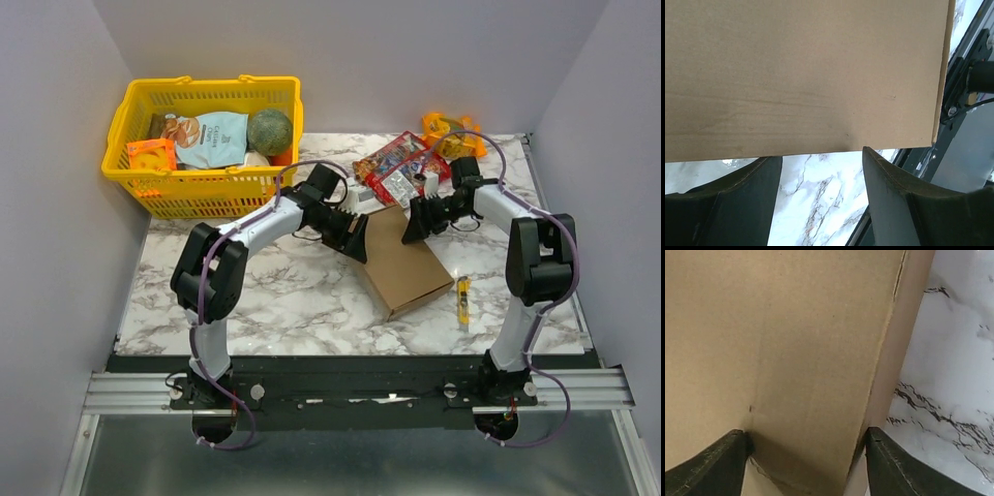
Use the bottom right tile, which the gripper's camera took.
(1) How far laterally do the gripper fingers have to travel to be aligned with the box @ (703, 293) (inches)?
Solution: 1.5in left, roughly.
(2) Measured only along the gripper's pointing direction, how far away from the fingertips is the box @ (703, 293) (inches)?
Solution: Around 1.5in forward.
